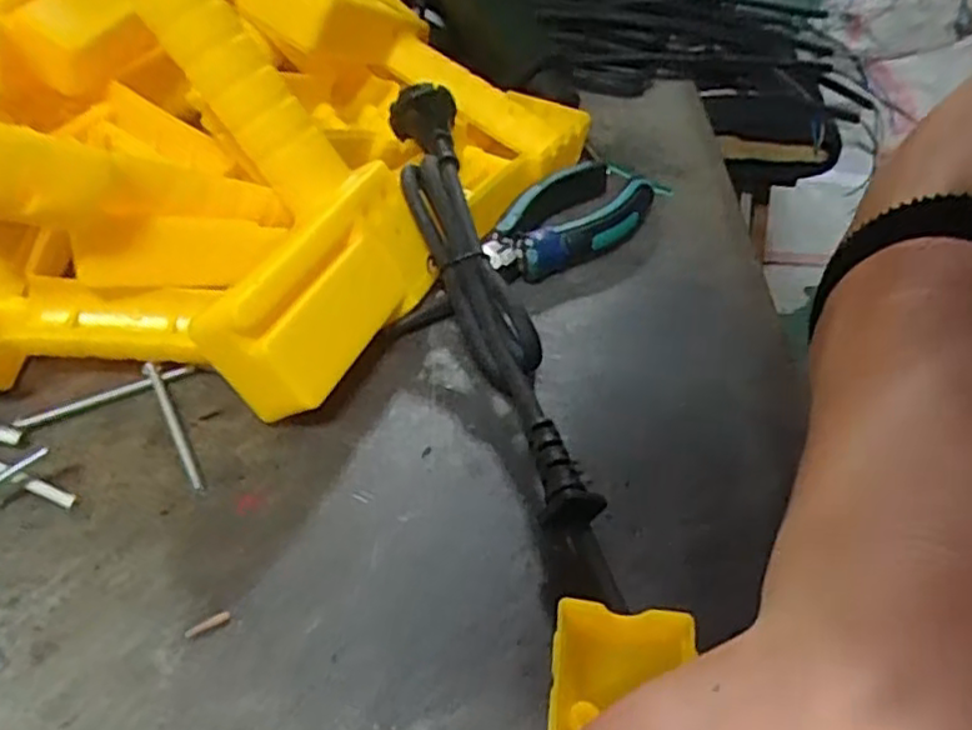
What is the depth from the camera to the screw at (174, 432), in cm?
27.6
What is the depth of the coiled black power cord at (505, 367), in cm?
30.6
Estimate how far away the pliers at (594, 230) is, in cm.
37.9
